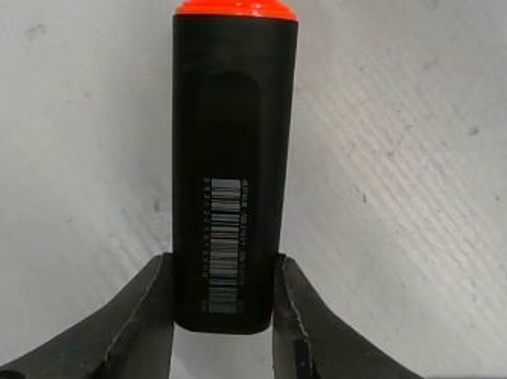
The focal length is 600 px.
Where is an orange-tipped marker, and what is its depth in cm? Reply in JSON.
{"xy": [235, 169], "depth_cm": 13.1}
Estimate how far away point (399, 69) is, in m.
0.180
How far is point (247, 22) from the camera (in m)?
0.122
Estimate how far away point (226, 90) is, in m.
0.126
